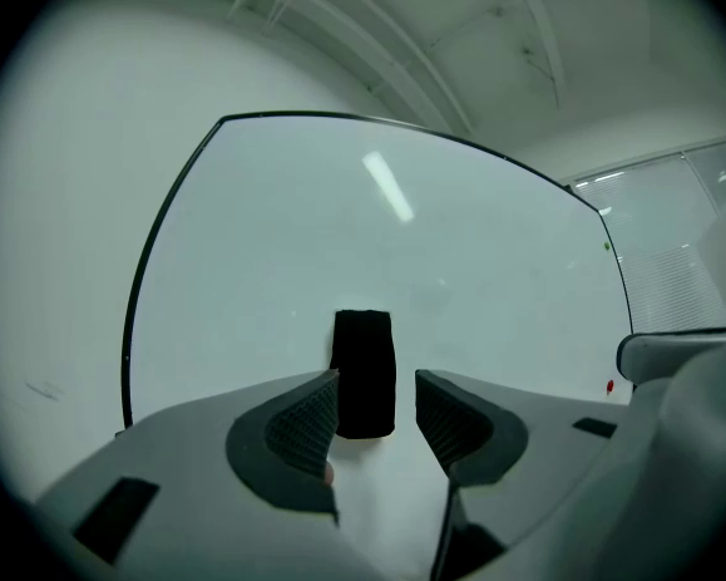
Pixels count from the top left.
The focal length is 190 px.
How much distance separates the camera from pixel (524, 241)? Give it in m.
0.252 m

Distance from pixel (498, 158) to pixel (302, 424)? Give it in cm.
53.3 cm

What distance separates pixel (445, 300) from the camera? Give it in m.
0.212 m

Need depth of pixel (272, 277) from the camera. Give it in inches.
7.7 in

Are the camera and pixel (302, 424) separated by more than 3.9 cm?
yes

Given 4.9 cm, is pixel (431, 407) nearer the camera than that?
no

